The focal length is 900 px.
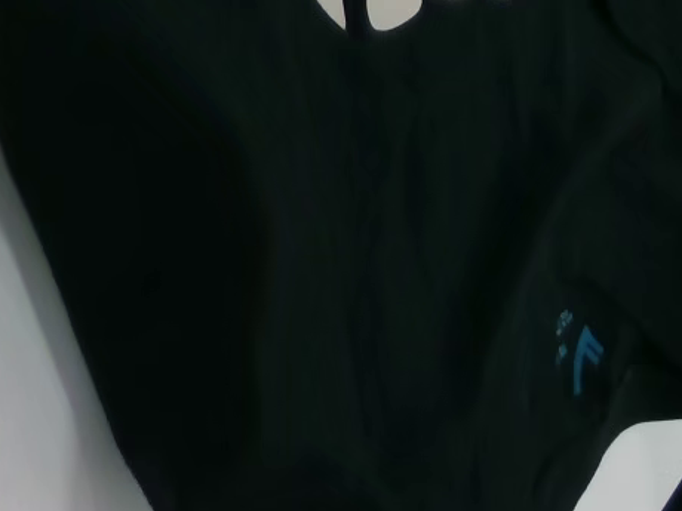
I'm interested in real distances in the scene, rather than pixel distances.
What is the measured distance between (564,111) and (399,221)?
0.409ft

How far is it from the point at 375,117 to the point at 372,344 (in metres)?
0.064

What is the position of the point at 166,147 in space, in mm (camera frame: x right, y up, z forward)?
(-32, 20, 164)

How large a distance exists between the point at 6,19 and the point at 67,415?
7.5 centimetres

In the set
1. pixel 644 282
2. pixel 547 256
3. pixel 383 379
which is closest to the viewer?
pixel 383 379

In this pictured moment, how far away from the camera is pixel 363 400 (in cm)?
23.6

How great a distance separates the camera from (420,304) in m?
0.263

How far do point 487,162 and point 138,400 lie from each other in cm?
16.6

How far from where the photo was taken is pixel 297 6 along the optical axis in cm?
23.1

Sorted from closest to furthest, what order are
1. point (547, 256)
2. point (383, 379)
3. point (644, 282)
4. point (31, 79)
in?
point (31, 79) < point (383, 379) < point (547, 256) < point (644, 282)

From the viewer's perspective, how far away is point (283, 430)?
0.185m

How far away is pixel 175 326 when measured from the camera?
0.174 meters

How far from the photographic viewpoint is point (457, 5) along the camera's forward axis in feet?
0.978

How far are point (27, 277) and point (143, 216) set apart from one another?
0.081 feet

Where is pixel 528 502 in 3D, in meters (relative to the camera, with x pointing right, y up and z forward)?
(0.060, -0.080, 0.302)

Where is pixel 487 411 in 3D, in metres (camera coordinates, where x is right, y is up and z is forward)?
(0.045, -0.048, 0.283)

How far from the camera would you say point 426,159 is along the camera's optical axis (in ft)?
0.900

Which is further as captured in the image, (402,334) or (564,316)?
(564,316)

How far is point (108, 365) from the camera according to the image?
0.175 metres

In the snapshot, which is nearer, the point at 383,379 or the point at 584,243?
the point at 383,379

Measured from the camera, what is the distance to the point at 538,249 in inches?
12.29

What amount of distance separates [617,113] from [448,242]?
14.6 cm

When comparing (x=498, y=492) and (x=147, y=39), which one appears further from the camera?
(x=498, y=492)
